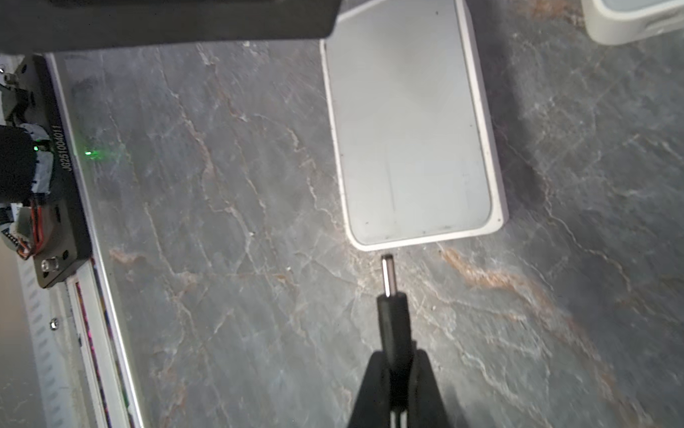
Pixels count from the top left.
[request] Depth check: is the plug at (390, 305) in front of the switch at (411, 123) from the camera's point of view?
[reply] Yes.
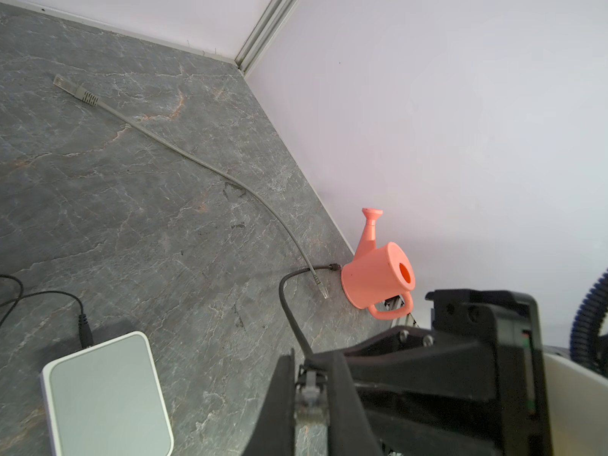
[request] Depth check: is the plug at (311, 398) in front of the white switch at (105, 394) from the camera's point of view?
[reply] Yes.
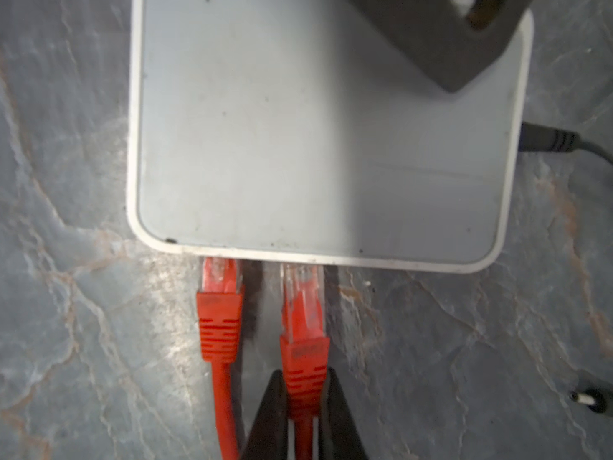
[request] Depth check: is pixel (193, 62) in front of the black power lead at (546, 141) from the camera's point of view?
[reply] Yes.
